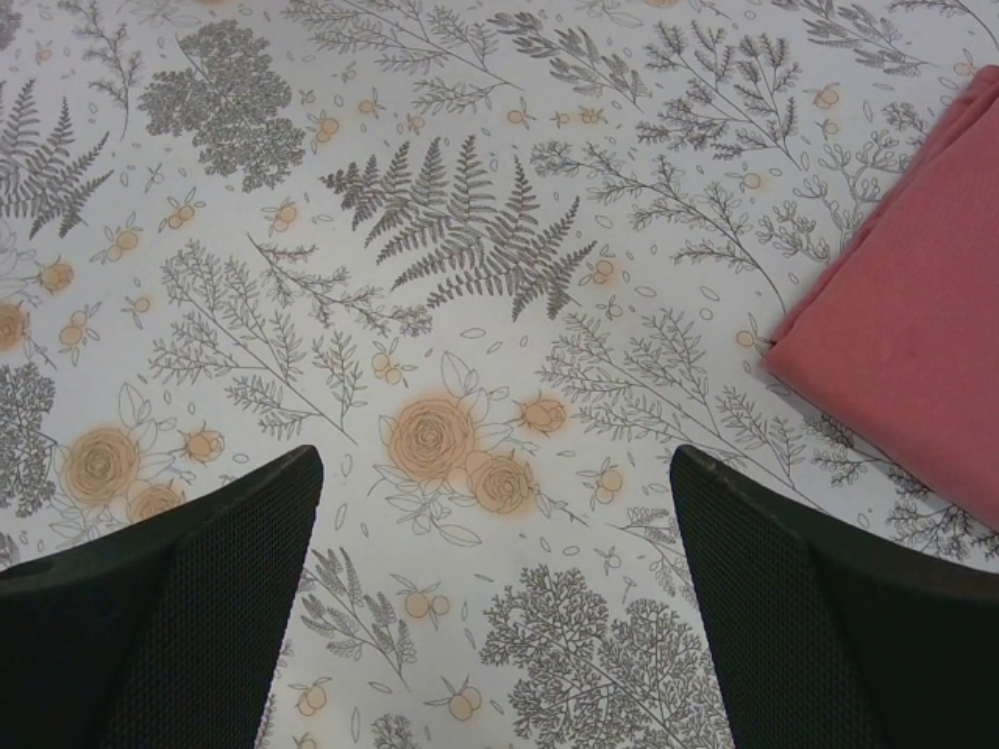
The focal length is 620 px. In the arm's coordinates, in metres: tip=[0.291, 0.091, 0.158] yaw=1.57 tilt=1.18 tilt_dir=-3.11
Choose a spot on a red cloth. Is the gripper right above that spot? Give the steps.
Red cloth: pixel (890, 344)
Going straight down, the gripper lands at: (520, 514)
Error right in the image ≈ 0.163 m
Error up in the image ≈ 0.069 m
Image right, in the arm's axes = (cos(yaw), sin(yaw)) = (cos(1.57), sin(1.57)) = (0.001, 1.000)
Image up, in the arm's axes = (-sin(yaw), cos(yaw)) = (-1.000, 0.001)
Move = error right × image right + error up × image up = 0.163 × (0.001, 1.000) + 0.069 × (-1.000, 0.001) = (-0.069, 0.163) m
Target = tip + move = (0.291, 0.091) + (-0.069, 0.163) = (0.222, 0.254) m
Distance to move = √((-0.069)² + 0.163²) = 0.177 m
Lined up (within 0.02 m)? 0.177 ≥ 0.02, so no
